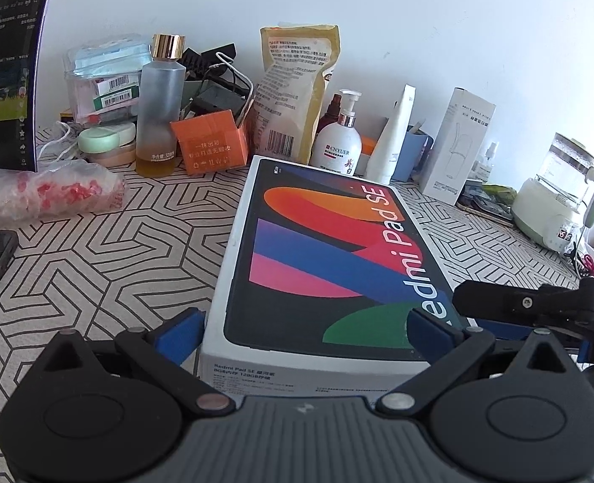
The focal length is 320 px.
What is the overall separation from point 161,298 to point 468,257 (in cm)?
39.0

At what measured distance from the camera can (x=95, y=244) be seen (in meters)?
0.251

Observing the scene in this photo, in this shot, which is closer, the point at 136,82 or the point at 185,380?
the point at 185,380

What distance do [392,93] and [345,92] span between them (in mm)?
167

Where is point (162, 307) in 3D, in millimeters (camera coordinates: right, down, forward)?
(-101, 49, 218)

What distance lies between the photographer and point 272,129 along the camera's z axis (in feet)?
1.341

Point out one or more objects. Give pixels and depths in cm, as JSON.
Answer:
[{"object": "gold cap", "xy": [167, 47], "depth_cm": 29.2}, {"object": "orange box", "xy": [211, 142], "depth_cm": 37.3}, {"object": "tall white carton", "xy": [458, 140], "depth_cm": 48.7}, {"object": "white pump bottle", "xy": [342, 142], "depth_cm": 47.1}, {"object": "yellow pouch", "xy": [295, 88], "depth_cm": 37.6}, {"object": "cloth", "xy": [88, 271], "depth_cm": 22.4}]

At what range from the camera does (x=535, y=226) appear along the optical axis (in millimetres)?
509

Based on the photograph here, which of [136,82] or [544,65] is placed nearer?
[136,82]

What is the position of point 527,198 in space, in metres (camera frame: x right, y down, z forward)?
(0.484, -0.089, 0.531)

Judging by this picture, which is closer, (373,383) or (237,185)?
(373,383)

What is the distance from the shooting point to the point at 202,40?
1.544 ft

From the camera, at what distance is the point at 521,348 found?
73 millimetres

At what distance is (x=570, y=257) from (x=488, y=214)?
0.761 ft

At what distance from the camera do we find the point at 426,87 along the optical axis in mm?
538

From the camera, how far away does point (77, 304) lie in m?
0.194

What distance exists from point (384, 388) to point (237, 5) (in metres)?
0.596

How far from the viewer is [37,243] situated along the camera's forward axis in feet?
0.741
